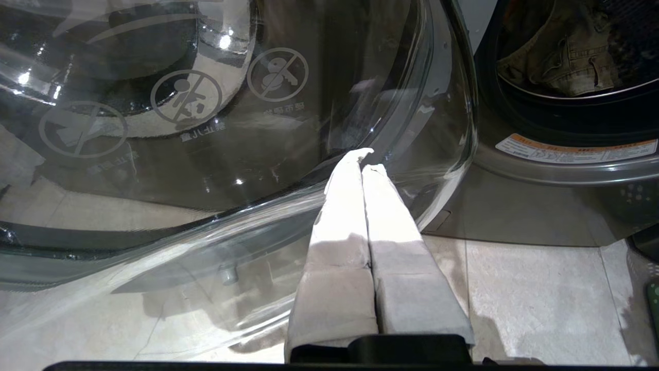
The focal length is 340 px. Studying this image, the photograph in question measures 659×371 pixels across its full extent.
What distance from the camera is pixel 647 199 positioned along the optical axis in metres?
0.598

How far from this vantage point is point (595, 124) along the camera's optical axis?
527mm

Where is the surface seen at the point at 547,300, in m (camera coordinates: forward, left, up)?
(0.752, -0.498, -0.248)

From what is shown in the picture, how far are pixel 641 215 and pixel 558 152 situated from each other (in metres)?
0.280

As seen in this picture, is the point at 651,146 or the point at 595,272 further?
the point at 595,272

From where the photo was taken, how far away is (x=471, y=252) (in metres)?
0.801

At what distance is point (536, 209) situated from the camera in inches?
25.85

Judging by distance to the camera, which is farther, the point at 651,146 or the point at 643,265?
the point at 643,265

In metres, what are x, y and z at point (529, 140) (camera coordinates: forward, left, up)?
(0.536, -0.324, 0.081)

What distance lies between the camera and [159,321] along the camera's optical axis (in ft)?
2.324

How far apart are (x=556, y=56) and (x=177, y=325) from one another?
87.4 centimetres

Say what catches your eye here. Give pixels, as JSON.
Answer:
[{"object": "glass door bowl", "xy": [206, 129]}]

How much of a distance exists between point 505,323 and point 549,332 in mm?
93

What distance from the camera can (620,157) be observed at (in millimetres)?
542

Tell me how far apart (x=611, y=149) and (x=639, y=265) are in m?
0.458

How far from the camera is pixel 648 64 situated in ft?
1.796

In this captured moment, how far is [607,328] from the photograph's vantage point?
72.4 cm
